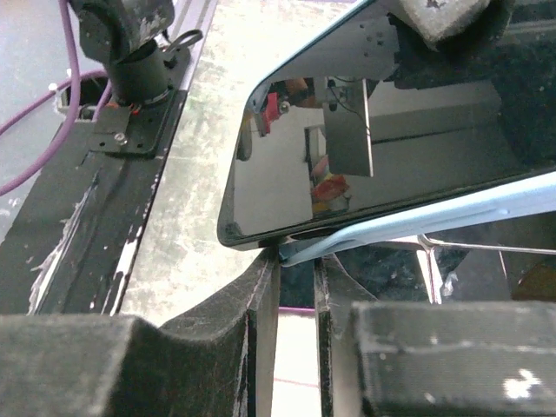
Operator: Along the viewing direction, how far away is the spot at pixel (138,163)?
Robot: 0.412 meters
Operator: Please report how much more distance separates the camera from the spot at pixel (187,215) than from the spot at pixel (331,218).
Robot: 0.266 meters
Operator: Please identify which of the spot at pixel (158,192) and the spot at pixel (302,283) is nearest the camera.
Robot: The spot at pixel (302,283)
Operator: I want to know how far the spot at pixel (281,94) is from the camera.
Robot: 0.155 meters
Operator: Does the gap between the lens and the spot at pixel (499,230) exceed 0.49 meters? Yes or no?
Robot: No
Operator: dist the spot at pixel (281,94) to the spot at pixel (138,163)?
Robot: 0.296 meters
